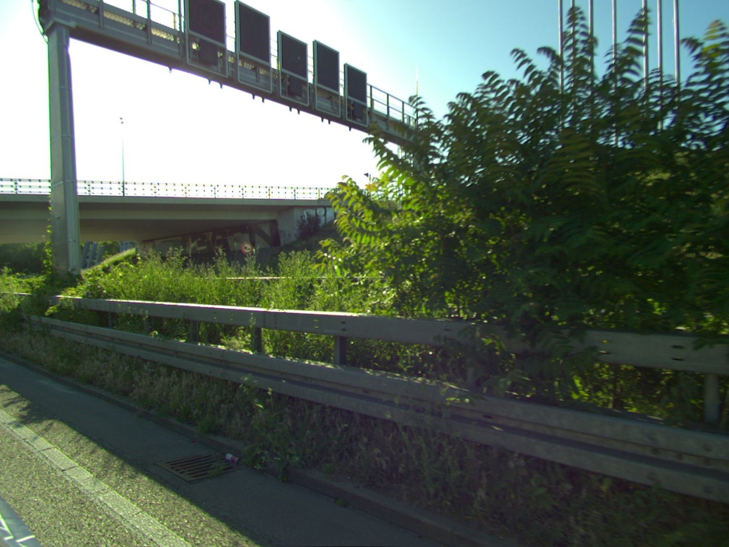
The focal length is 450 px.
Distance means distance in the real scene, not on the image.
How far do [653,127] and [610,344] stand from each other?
1152 millimetres

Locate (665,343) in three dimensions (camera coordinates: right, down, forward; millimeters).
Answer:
(1556, 354, 2411)

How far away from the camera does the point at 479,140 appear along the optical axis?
2.83 meters

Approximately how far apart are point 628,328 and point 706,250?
22.4 inches

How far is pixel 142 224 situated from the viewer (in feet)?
135

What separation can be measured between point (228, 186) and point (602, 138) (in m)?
37.0

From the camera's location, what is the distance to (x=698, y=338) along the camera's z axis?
232cm

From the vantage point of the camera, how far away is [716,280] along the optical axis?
7.64ft

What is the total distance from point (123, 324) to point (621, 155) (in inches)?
313

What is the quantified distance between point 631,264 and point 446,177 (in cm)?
149

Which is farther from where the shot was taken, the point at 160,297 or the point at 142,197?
the point at 142,197

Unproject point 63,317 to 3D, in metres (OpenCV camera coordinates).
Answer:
(-5.64, 0.79, 8.30)

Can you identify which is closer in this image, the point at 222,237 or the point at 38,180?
the point at 38,180

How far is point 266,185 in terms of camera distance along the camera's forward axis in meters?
38.4

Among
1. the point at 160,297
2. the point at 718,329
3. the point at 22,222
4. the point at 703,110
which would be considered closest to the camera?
the point at 718,329

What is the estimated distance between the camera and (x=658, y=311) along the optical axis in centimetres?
244

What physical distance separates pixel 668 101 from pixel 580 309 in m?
1.10

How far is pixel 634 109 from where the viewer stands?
2345 millimetres

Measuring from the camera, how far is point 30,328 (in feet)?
29.1

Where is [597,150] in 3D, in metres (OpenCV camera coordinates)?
(1.26, -0.65, 2.52)

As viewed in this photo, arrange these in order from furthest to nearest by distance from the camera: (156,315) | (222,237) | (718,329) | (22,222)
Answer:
(222,237) → (22,222) → (156,315) → (718,329)

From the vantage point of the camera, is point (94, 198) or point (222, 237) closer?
point (94, 198)

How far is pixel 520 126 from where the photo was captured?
272 cm
